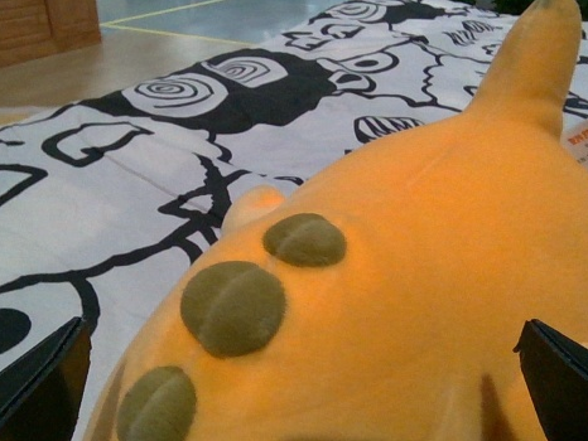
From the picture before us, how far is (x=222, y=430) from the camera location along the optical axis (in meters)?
0.10

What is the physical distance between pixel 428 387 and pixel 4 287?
23.7cm

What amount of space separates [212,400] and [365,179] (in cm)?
9.1

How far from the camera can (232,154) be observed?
0.46 m

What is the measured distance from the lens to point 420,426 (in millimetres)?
116

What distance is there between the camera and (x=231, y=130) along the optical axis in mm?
501

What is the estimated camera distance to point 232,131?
0.50m

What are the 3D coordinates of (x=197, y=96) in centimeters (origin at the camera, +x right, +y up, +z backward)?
(-10.9, 14.0, -56.2)

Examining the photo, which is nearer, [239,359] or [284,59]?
[239,359]

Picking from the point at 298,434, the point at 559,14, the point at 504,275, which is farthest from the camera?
the point at 559,14

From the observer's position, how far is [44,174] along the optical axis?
36.3 centimetres

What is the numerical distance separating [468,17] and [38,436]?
3.813 feet

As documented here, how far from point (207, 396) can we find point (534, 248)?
0.348 ft

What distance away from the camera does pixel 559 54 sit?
19.9cm

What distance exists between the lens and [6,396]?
0.07m

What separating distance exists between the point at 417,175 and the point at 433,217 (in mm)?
21

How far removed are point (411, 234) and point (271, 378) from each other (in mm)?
59

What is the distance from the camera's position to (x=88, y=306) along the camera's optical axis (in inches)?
10.18

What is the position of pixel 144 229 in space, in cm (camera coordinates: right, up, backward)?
(-9.7, -0.6, -32.1)

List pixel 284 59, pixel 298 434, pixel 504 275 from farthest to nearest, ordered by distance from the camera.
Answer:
pixel 284 59 → pixel 504 275 → pixel 298 434

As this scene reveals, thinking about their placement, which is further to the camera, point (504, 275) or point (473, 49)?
point (473, 49)

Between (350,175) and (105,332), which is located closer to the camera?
(350,175)

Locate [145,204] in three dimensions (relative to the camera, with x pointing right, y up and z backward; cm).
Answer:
(-10.3, 1.1, -34.4)
